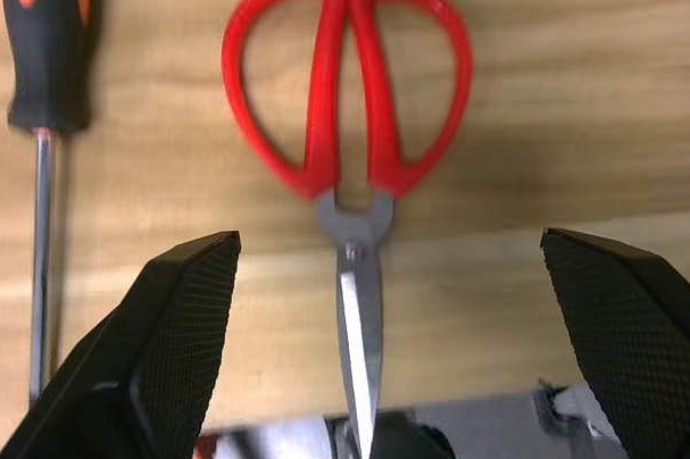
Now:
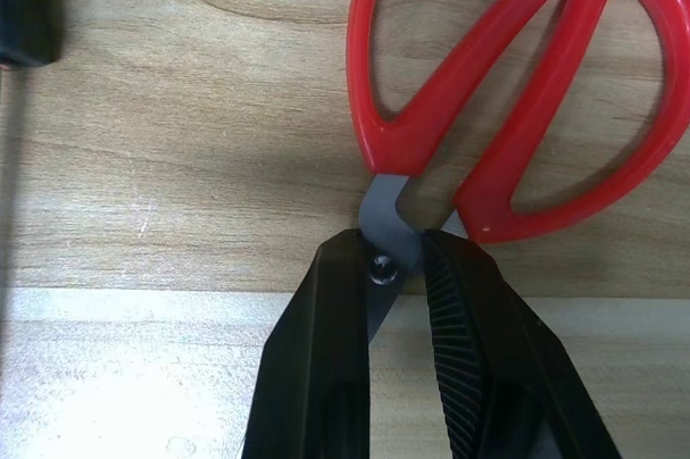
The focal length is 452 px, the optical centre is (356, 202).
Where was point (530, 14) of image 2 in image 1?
[338, 81]
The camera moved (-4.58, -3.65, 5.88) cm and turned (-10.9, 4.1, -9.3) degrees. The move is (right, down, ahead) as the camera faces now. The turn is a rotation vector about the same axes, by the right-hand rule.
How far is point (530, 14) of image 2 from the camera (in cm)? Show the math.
Match in image 1: (338, 81)
Lens distortion: small
Without the rotation = (338, 81) rotated by (10.9, -4.1, 9.3) degrees = (332, -22)
Shift in x = 332 - 530 = -198 px
Pixels from centre = 332 - 356 = -24 px
Depth = (focal length * move right - pixels from centre * move ahead) / shift = (452 * (-4.58) - (-24) * 5.88) / (-198) = (-2070.16 - (-141.12)) / (-198) = -1929.04 / (-198) = 9.7 cm
